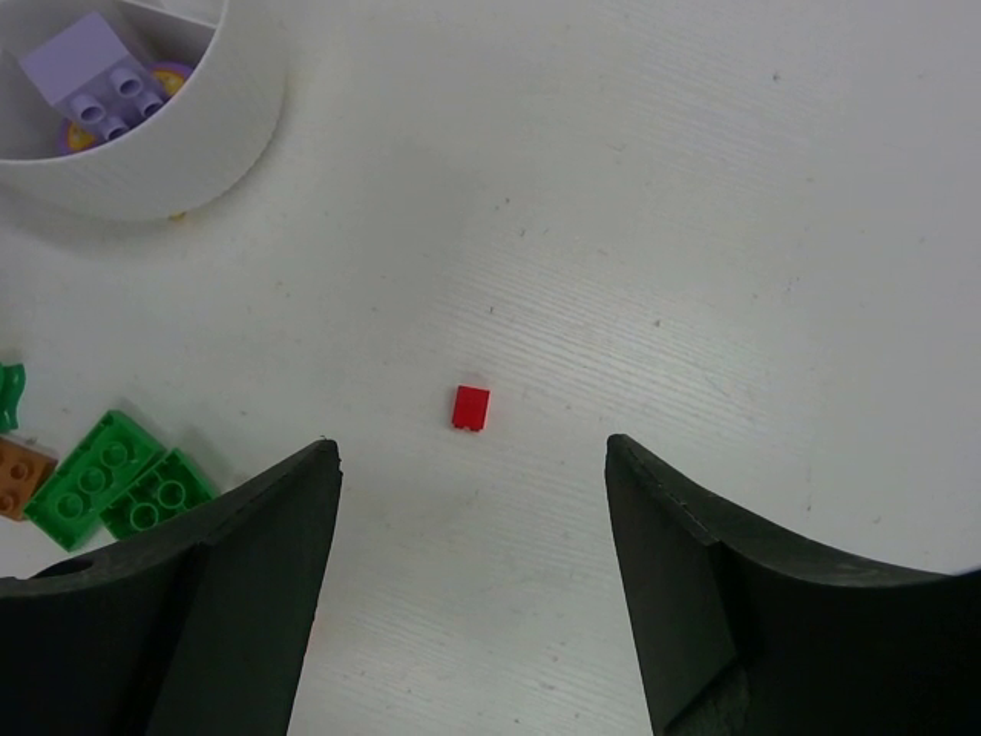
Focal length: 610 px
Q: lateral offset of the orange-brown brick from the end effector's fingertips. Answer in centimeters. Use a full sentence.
Measured sideways from the fingers, the position of the orange-brown brick is 22.0 cm to the left.
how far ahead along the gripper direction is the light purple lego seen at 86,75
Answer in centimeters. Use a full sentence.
The gripper's remaining advance to be level with the light purple lego seen at 86,75 is 12.3 cm.
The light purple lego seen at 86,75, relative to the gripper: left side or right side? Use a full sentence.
Aligning the TCP with the light purple lego seen at 86,75 requires a shift to the left.
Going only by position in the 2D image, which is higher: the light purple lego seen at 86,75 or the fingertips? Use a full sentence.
In the 2D image, the light purple lego seen at 86,75 appears higher than the fingertips.
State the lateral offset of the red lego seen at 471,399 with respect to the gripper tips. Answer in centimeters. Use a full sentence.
Centering the tool tip on the red lego seen at 471,399 calls for a sideways translation of 0.5 cm to the left.
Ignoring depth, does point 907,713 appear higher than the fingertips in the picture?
No.
